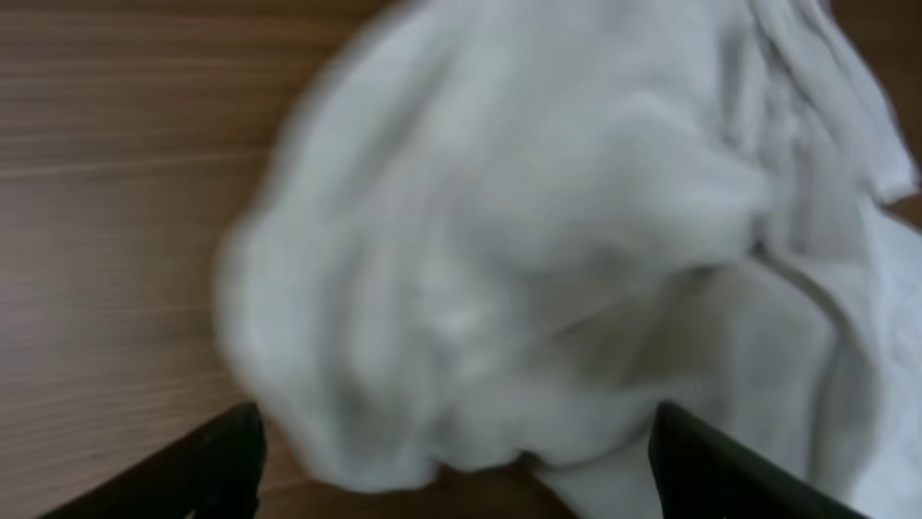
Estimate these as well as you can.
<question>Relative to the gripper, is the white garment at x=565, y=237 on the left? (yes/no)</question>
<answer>no</answer>
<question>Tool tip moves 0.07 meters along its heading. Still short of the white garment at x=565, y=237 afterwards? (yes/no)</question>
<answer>yes</answer>
